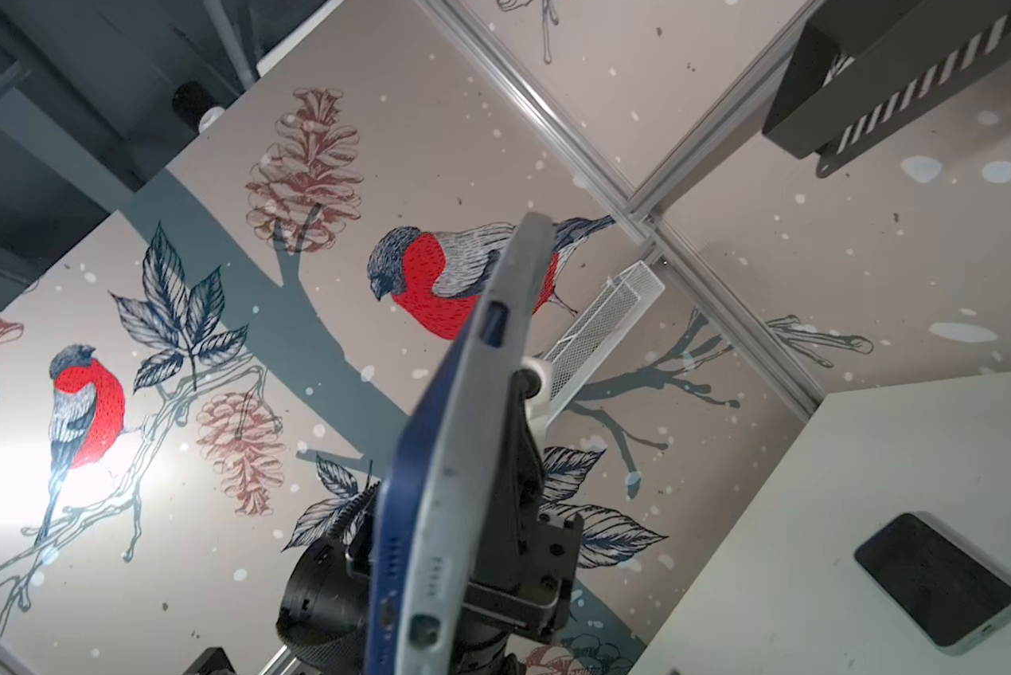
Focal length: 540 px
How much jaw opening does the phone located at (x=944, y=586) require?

Around 3 in.

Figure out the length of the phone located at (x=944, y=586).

Around 5 in.

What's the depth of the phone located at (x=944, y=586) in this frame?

Around 19 in.

